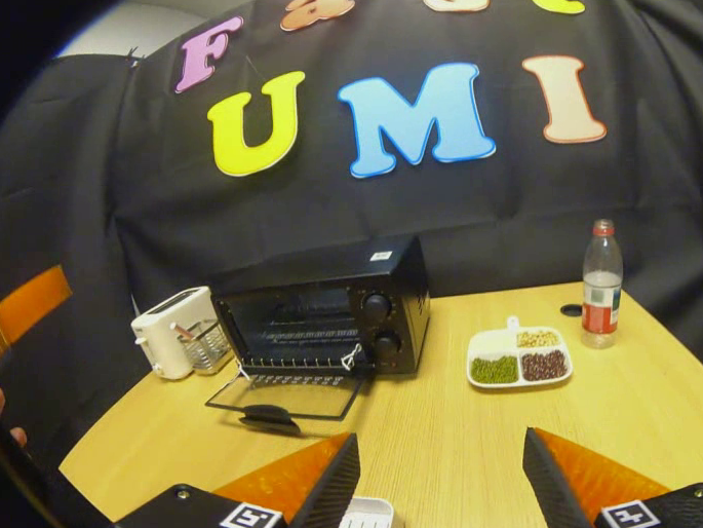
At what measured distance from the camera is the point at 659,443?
17.4 cm

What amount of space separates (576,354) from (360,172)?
2.035ft

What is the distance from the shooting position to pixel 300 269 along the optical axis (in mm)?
526

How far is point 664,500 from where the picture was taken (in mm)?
34

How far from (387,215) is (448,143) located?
23.4cm

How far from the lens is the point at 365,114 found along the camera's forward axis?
28.36 inches

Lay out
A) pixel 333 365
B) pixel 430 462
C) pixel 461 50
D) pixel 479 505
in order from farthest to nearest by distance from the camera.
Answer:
pixel 461 50 → pixel 333 365 → pixel 430 462 → pixel 479 505

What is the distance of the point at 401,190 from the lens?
733mm

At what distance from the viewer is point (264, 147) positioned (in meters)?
0.81

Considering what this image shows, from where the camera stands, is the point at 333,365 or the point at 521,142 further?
the point at 521,142

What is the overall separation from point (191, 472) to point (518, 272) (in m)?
0.77

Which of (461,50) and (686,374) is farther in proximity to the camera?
(461,50)

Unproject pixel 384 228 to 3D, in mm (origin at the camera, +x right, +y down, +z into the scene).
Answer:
(74, -93, 762)

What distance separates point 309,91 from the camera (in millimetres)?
750

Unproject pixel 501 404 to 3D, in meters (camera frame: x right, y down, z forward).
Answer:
(0.176, 0.195, 0.340)

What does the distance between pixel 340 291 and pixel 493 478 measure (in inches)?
12.24

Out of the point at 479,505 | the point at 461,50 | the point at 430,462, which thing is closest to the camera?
the point at 479,505

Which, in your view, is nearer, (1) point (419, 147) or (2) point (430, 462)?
(2) point (430, 462)

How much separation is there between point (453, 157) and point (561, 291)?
419 millimetres

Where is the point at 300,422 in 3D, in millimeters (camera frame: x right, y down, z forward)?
(-83, 239, 404)

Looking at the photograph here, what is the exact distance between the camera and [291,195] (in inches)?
31.96

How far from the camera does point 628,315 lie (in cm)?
43.3

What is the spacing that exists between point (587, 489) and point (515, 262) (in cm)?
69.6
